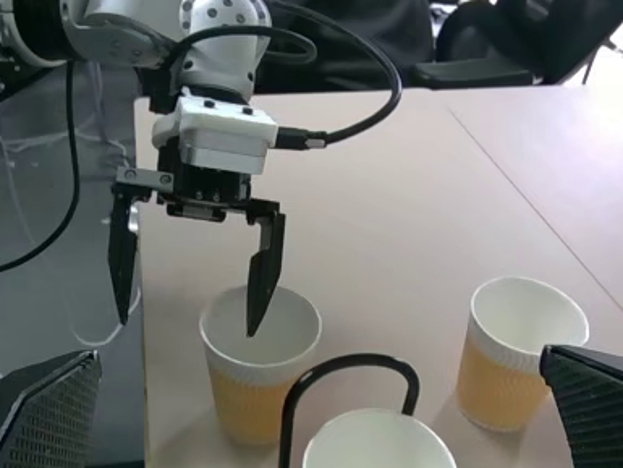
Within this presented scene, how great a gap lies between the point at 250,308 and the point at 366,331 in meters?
0.14

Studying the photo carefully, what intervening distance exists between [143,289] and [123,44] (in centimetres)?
21.0

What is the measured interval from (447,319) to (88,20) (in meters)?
0.34

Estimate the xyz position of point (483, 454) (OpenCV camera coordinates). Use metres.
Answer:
(0.112, 0.144, 0.417)

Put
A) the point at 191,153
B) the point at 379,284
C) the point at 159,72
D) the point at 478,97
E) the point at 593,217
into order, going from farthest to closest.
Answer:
1. the point at 478,97
2. the point at 593,217
3. the point at 379,284
4. the point at 159,72
5. the point at 191,153

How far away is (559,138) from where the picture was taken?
0.80 m

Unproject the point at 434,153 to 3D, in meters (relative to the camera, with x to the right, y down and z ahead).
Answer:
(0.137, -0.090, 0.751)

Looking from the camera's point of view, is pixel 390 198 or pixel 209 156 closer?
pixel 209 156

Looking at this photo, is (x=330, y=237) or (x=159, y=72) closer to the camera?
(x=159, y=72)

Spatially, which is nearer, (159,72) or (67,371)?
(67,371)

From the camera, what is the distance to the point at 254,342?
41.7cm

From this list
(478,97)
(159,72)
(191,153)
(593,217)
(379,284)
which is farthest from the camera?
(478,97)

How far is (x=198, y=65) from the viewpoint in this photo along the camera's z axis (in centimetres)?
37.3

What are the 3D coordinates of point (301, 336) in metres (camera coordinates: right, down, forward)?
(-0.007, 0.065, 0.403)

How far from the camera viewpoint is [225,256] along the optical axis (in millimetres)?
561

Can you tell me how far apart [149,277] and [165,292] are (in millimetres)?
24

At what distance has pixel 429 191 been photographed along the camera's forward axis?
26.96 inches

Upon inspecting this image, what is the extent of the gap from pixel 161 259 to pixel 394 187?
0.866 ft

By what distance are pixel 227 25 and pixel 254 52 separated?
2.2 cm

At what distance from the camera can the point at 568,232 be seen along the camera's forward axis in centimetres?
63.7

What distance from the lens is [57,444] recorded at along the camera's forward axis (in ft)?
0.26

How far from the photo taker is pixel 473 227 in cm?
63.3

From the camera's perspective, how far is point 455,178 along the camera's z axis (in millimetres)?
710
